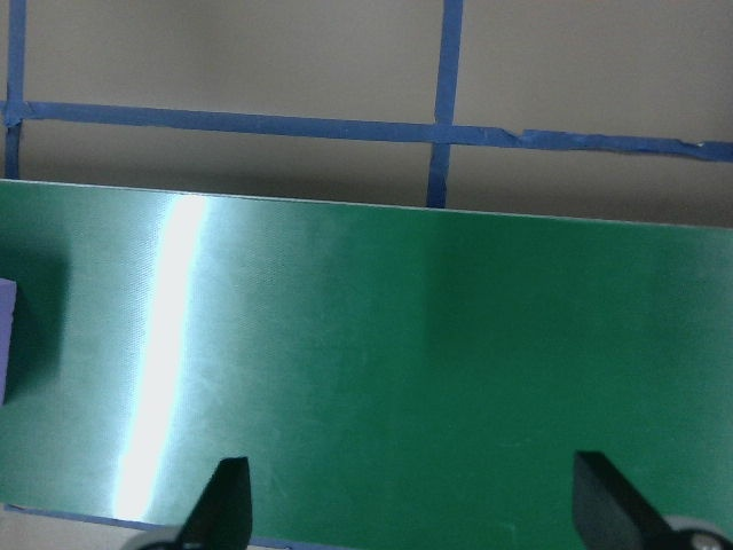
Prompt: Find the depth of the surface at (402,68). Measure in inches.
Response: 11.0

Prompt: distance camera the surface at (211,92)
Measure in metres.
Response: 0.291

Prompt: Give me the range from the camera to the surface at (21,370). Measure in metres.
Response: 0.243

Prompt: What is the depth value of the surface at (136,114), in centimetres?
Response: 29.6

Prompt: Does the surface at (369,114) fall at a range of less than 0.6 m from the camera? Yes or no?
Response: yes

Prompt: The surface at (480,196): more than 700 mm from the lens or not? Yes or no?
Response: no

